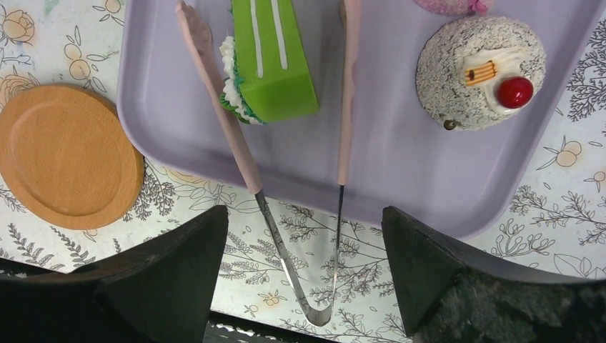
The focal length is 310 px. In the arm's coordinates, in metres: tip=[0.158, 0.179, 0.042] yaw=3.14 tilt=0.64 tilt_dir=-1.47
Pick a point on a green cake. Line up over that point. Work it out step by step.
Green cake: pixel (268, 96)
Spot straight below the gripper: (309, 192)
Offset right in the image ≈ -0.014 m
Offset up in the image ≈ 0.055 m
Image right, in the arm's axes = (cos(yaw), sin(yaw)) = (cos(3.14), sin(3.14)) = (-1.000, 0.002)
Image up, in the arm's axes = (-sin(yaw), cos(yaw)) = (-0.002, -1.000)
Move = offset right × image right + offset up × image up = -0.014 × (-1.000, 0.002) + 0.055 × (-0.002, -1.000) = (0.014, -0.055) m
Target = tip + move = (0.158, 0.179) + (0.014, -0.055) = (0.172, 0.124) m
Distance to move = √(0.014² + (-0.055)²) = 0.057 m
Lined up to begin with (within 0.02 m)? 0.057 ≥ 0.02, so no
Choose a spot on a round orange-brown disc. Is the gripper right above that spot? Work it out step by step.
Round orange-brown disc: pixel (70, 157)
Spot straight below the gripper: (309, 192)
Offset right in the image ≈ -0.143 m
Offset up in the image ≈ 0.022 m
Image right, in the arm's axes = (cos(yaw), sin(yaw)) = (cos(3.14), sin(3.14)) = (-1.000, 0.002)
Image up, in the arm's axes = (-sin(yaw), cos(yaw)) = (-0.002, -1.000)
Move = offset right × image right + offset up × image up = -0.143 × (-1.000, 0.002) + 0.022 × (-0.002, -1.000) = (0.143, -0.022) m
Target = tip + move = (0.158, 0.179) + (0.143, -0.022) = (0.301, 0.157) m
Distance to move = √(0.143² + (-0.022)²) = 0.145 m
Lined up (within 0.02 m)? 0.145 ≥ 0.02, so no
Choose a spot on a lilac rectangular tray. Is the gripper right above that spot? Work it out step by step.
Lilac rectangular tray: pixel (444, 174)
Spot straight below the gripper: (309, 192)
Offset right in the image ≈ 0.078 m
Offset up in the image ≈ 0.010 m
Image right, in the arm's axes = (cos(yaw), sin(yaw)) = (cos(3.14), sin(3.14)) = (-1.000, 0.002)
Image up, in the arm's axes = (-sin(yaw), cos(yaw)) = (-0.002, -1.000)
Move = offset right × image right + offset up × image up = 0.078 × (-1.000, 0.002) + 0.010 × (-0.002, -1.000) = (-0.078, -0.010) m
Target = tip + move = (0.158, 0.179) + (-0.078, -0.010) = (0.080, 0.169) m
Distance to move = √((-0.078)² + (-0.010)²) = 0.079 m
Lined up (within 0.02 m)? 0.079 ≥ 0.02, so no
